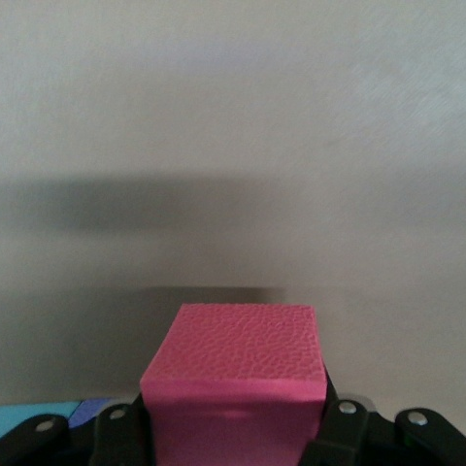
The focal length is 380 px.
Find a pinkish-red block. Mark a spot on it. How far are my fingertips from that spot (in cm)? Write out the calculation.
Where the fingertips would meet: at (243, 371), depth ≈ 16.4 cm
Pinkish-red block: at (234, 379), depth ≈ 10.9 cm
Forward = object depth - fingertip depth = 10.9 - 16.4 = -5.5 cm
Right of the fingertips ≈ 0.1 cm
Down from the fingertips ≈ -1.8 cm
Distance = √(forward² + right² + down²) = √((-5.5)² + 0.1² + (-1.8)²) = 5.8 cm
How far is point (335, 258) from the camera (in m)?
0.204
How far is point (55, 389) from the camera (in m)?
0.234
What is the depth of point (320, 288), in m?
0.209
